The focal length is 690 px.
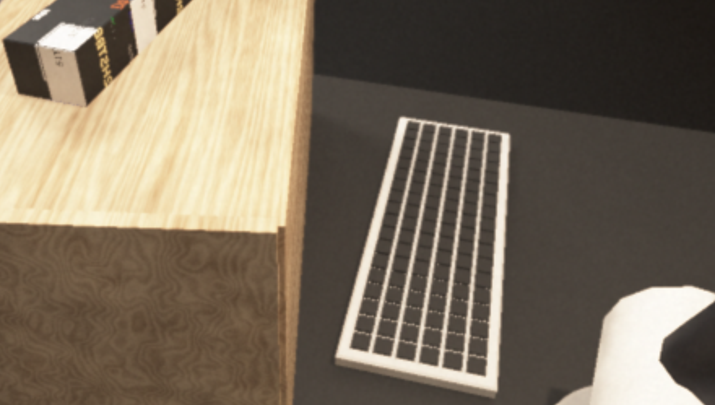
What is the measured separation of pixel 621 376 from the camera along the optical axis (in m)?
0.422

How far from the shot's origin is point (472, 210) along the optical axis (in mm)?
704

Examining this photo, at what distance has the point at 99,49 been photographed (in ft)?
1.300

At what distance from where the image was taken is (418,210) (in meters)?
0.699

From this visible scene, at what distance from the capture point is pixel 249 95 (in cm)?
41.6

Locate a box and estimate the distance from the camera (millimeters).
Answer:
[106, 18], 402 millimeters

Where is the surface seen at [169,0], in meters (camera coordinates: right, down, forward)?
(-0.131, -0.140, 0.471)

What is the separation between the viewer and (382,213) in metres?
0.696

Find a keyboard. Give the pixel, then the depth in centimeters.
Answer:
(434, 262), 64.7 centimeters

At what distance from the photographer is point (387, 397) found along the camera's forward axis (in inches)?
21.76

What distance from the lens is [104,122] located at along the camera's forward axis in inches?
15.18

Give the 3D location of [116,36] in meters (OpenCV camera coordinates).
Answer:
(-0.147, -0.101, 0.411)
